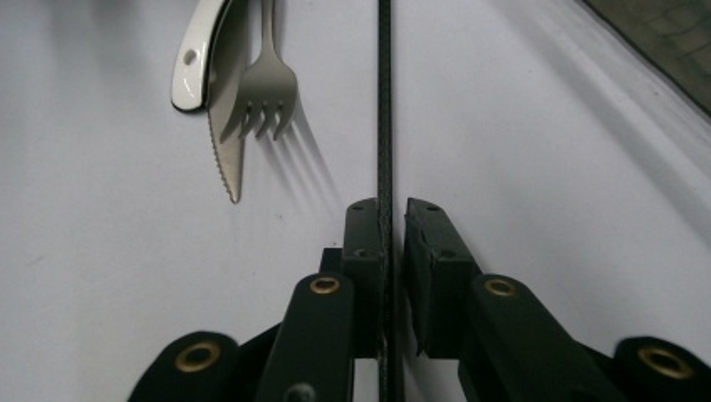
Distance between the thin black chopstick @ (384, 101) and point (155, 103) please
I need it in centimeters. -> Around 10 centimeters.
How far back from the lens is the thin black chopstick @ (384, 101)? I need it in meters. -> Depth: 0.14 meters.
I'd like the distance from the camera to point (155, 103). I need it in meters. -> Depth: 0.15 meters.
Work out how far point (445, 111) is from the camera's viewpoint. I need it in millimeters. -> 135 millimeters, roughly.
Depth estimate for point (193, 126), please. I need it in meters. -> Its depth is about 0.15 meters.
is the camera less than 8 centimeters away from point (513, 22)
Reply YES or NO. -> NO
